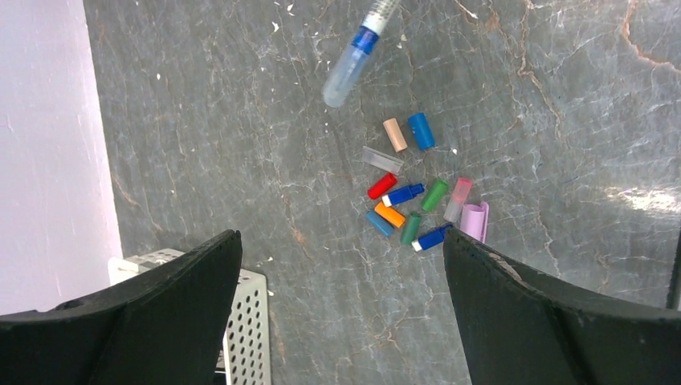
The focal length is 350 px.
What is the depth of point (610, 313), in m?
0.060
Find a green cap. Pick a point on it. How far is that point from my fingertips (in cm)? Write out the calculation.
Where the fingertips would meet: at (341, 236), depth: about 14.9 cm
Green cap: at (438, 190), depth: about 31.0 cm
Forward = object depth - fingertip depth = 31.0 - 14.9 = 16.1 cm
Right of the fingertips: about 8.5 cm
Down from the fingertips: about -2.1 cm
Total distance = sqrt(forward^2 + right^2 + down^2) = sqrt(16.1^2 + 8.5^2 + (-2.1)^2) = 18.3 cm
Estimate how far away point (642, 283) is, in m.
0.262
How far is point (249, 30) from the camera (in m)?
0.382
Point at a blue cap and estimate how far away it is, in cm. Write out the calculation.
Pixel: (422, 132)
Opposite edges: (415, 115), (428, 148)
Size in the image = sqrt((428 - 415)^2 + (148 - 115)^2) = 35 px
Real size: about 3.1 cm
Depth = focal length * real size / size in the image = 350 * 3.1 / 35 = 31.0 cm
